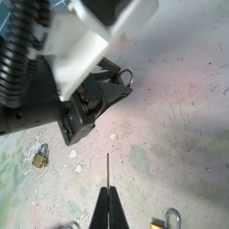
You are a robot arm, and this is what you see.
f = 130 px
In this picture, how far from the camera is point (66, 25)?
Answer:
7.6 centimeters.
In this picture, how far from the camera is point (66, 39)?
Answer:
8.3 centimeters.
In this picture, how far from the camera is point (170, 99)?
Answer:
22.0 centimeters.
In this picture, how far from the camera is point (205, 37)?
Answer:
23.2 centimeters.
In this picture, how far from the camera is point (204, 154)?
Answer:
17.2 centimeters.
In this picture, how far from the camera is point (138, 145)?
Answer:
21.5 centimeters.
